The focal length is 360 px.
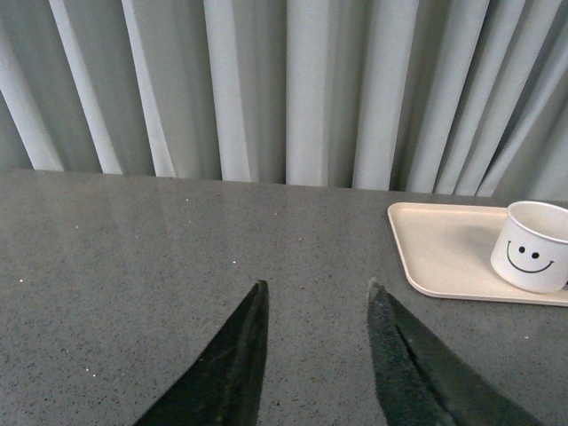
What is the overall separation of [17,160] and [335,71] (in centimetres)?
70.8

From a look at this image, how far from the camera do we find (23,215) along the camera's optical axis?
607 mm

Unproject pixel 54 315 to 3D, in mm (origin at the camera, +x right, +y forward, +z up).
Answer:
(-265, 406, -112)

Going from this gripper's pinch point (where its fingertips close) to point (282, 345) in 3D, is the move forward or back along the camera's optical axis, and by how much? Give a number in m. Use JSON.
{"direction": "forward", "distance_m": 0.271}

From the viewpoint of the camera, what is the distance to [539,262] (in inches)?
16.39

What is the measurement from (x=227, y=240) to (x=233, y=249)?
0.027m

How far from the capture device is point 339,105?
0.634 metres

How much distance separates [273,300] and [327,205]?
26.1cm

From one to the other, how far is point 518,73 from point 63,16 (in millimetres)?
704

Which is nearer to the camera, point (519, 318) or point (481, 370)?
point (481, 370)

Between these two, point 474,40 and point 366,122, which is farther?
point 366,122

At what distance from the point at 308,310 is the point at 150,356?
0.583 feet

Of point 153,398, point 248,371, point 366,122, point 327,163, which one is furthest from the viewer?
point 327,163

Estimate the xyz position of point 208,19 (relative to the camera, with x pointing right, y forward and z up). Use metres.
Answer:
(-0.117, 0.546, 0.310)

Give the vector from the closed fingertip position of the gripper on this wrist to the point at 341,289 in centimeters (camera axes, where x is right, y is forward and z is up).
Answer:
(6.4, 34.5, -6.9)

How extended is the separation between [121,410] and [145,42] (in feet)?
1.707

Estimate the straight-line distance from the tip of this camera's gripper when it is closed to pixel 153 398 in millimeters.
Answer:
290

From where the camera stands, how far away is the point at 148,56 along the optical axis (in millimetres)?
573

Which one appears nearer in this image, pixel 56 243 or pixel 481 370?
pixel 481 370

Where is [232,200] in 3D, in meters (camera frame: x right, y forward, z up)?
(-0.093, 0.655, 0.034)

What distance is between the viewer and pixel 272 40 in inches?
23.31

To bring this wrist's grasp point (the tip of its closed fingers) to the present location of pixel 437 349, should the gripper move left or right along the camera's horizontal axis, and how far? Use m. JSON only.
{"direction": "right", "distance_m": 0.023}

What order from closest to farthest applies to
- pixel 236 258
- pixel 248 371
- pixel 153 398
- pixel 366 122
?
pixel 248 371
pixel 153 398
pixel 236 258
pixel 366 122

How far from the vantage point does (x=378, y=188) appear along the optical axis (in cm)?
69.1

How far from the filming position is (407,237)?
1.804 ft

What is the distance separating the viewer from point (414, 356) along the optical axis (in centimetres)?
7.0

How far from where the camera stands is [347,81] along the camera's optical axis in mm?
612
